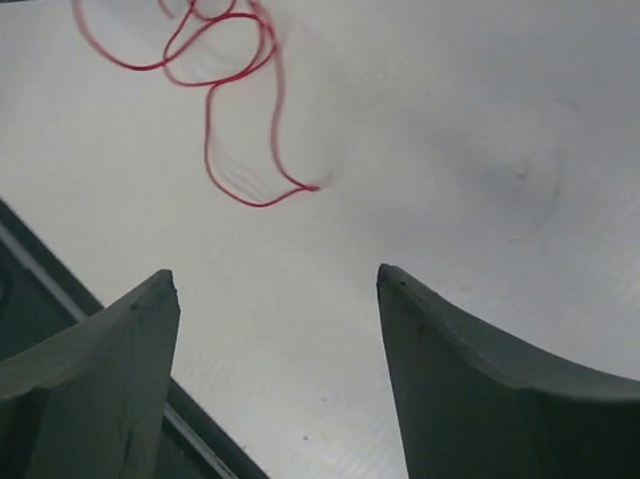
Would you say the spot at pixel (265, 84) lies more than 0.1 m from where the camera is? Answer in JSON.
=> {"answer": true}
